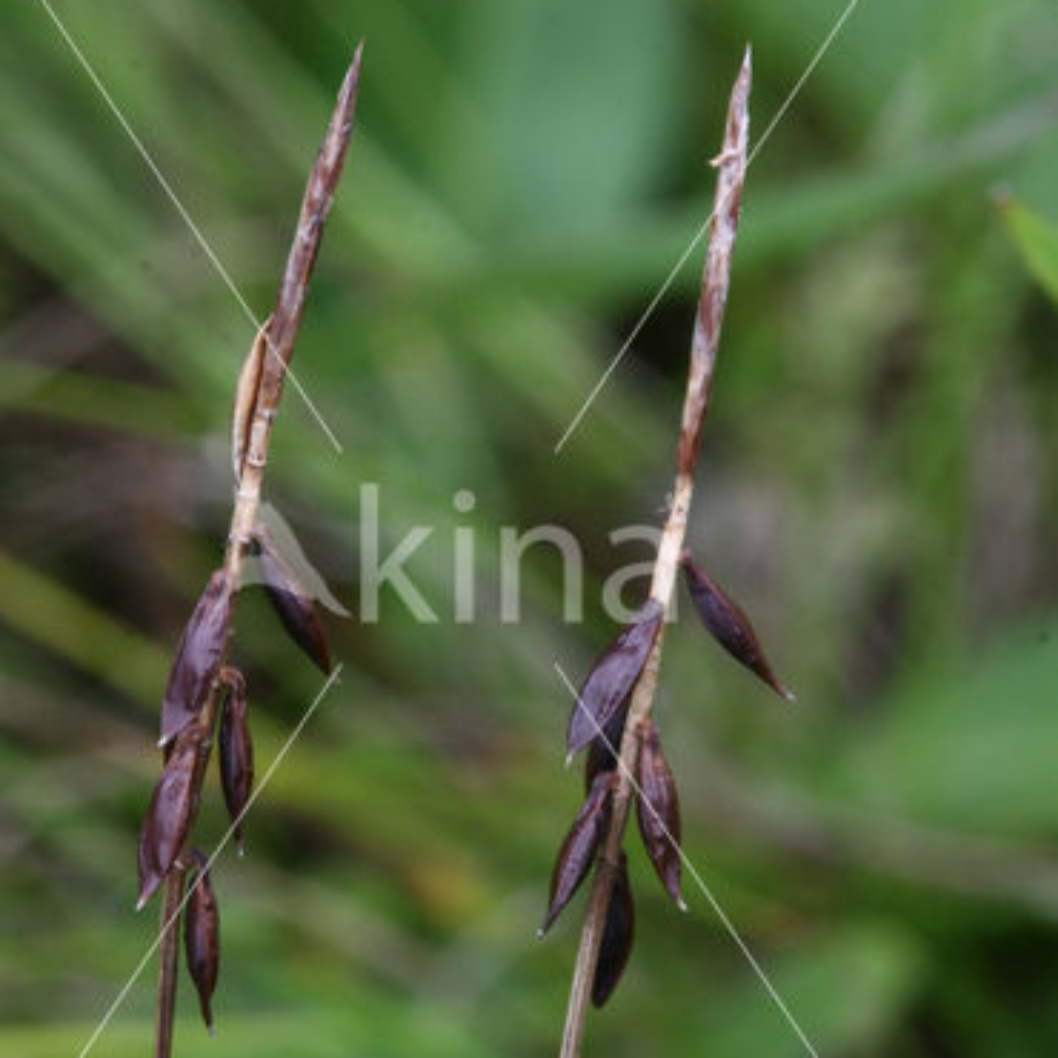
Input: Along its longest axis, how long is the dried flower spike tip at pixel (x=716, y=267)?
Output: 0.4 inches
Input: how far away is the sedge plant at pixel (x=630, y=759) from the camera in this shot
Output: 3.3 inches
